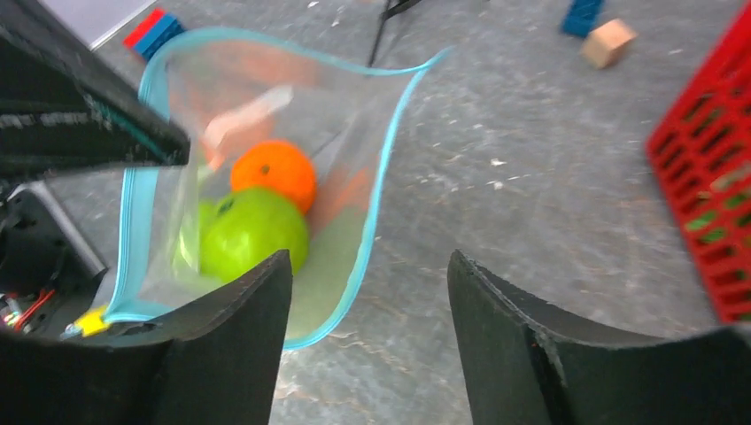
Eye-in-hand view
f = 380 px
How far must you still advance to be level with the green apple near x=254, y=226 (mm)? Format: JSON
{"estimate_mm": 72}
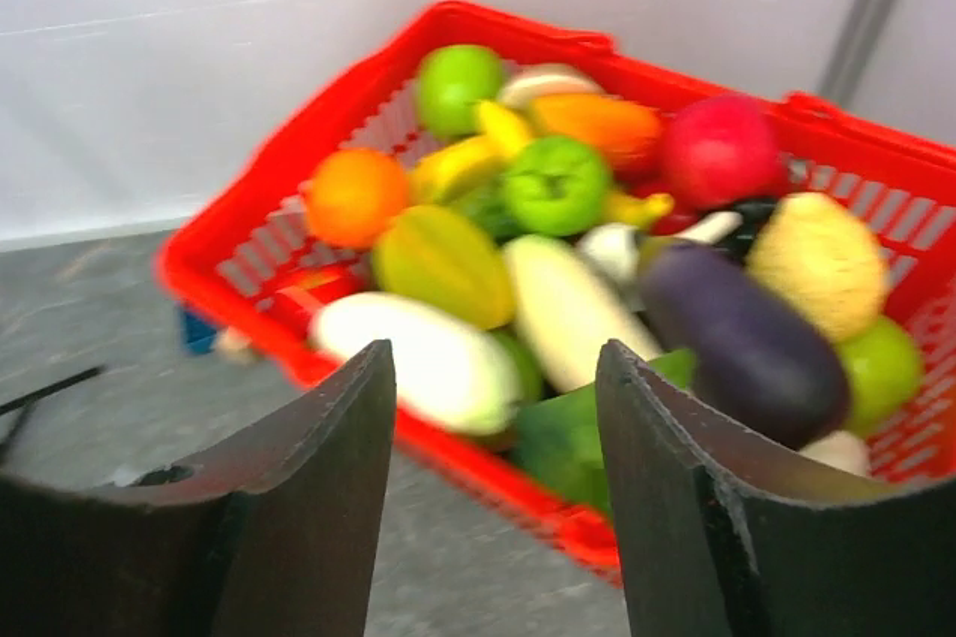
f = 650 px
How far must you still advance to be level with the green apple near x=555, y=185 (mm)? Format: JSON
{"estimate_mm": 220}
